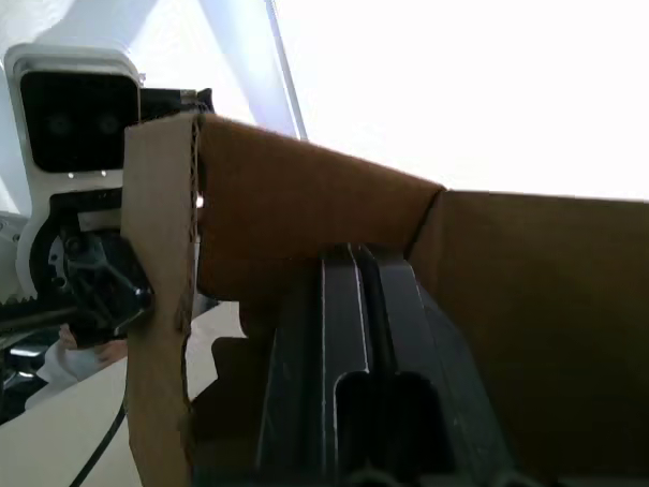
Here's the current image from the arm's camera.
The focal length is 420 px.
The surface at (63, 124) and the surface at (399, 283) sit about 15.1 centimeters from each other.
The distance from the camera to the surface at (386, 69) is 78.5 centimeters.
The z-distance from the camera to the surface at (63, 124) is 15.7 centimeters.
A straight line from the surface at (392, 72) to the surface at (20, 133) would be 72.8 centimeters long.
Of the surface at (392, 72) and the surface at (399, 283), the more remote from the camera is the surface at (392, 72).
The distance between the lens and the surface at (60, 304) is 15.2 centimeters.
